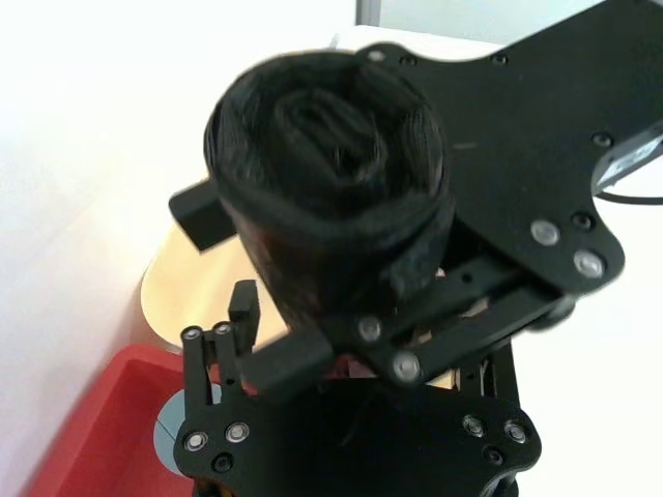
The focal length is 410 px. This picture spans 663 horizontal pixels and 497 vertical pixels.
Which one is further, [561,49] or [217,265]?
[217,265]

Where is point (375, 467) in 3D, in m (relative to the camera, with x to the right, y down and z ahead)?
(0.008, 0.040, 0.074)

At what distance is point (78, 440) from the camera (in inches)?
8.94

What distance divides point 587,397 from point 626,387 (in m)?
0.033

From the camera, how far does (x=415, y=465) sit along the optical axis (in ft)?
0.244

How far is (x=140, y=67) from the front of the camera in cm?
24.4

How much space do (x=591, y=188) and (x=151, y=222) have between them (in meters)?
0.268

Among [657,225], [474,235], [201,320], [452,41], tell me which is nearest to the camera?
[474,235]

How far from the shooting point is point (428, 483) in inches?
2.84

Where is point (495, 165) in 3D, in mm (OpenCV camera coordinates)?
(40, -21, 99)

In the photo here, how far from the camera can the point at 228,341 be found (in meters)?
0.118

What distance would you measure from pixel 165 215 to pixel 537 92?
26.1 cm

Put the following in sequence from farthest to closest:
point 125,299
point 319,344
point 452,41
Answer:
point 452,41 > point 125,299 > point 319,344

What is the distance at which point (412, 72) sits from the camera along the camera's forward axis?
97 millimetres

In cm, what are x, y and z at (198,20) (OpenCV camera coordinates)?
(-9.4, -16.3, 28.7)

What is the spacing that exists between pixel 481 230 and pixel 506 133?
0.027 meters

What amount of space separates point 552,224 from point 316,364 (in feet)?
0.201

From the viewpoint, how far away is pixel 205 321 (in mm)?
331

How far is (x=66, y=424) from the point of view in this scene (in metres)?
0.246

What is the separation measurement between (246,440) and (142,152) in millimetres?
232

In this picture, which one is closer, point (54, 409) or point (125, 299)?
point (54, 409)

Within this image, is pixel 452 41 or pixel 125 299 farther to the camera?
pixel 452 41

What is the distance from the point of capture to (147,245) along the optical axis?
28.7 cm
